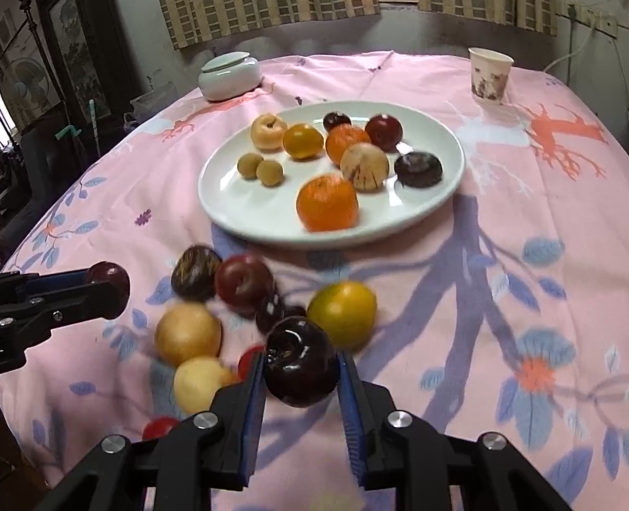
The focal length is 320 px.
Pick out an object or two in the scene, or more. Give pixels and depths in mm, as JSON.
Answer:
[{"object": "dark plum", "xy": [301, 361], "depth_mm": 103}, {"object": "yellow-green fruit", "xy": [341, 313], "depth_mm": 166}, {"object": "red plum", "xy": [242, 283], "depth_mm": 192}, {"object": "yellow pear", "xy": [187, 333], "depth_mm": 176}]

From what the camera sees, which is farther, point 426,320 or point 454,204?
point 454,204

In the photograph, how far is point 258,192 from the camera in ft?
0.993

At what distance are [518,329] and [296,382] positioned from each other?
0.492ft

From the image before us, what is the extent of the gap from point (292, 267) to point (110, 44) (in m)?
1.769

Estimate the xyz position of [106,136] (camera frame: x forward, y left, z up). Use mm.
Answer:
(1417, 1160, 700)

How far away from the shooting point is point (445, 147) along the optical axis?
27.9 centimetres

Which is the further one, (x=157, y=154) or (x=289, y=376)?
(x=157, y=154)

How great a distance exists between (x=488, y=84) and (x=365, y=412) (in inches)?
19.55

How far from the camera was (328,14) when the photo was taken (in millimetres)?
877

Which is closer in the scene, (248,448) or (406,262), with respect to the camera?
(248,448)

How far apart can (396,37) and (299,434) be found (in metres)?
1.250

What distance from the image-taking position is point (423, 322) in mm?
185

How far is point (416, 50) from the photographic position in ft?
3.127

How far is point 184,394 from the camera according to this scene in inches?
5.73

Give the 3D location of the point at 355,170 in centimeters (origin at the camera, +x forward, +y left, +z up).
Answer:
(25.6, -3.4, 7.1)

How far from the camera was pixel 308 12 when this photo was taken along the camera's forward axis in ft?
2.738

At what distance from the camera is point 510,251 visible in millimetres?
208
